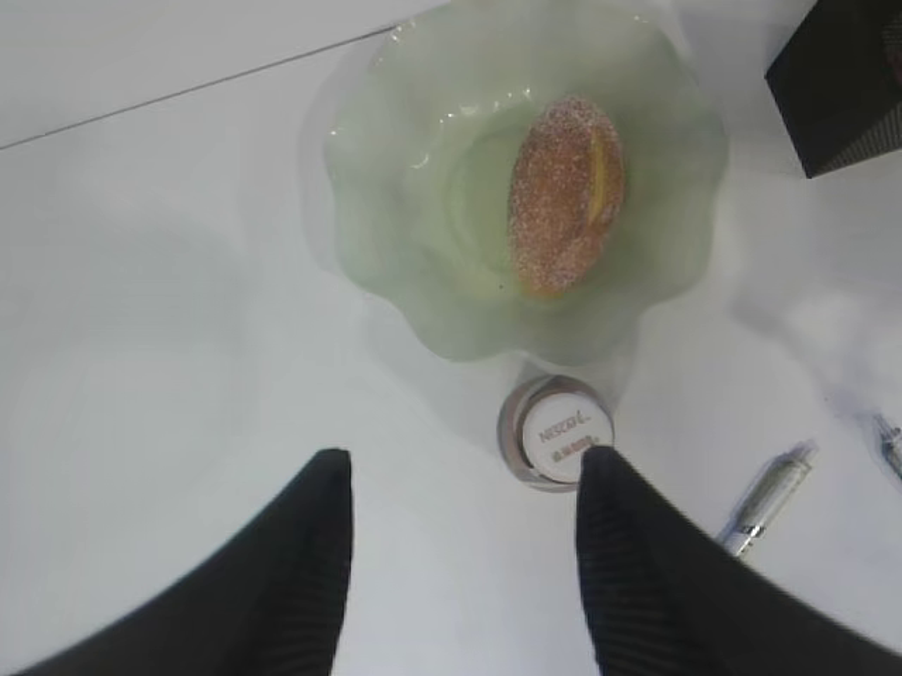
To reach the coffee bottle seen at (557,431), the hand has to go right.
Measured along the approach axis, the fingertips are short of the coffee bottle seen at (557,431) by 11.6 centimeters.
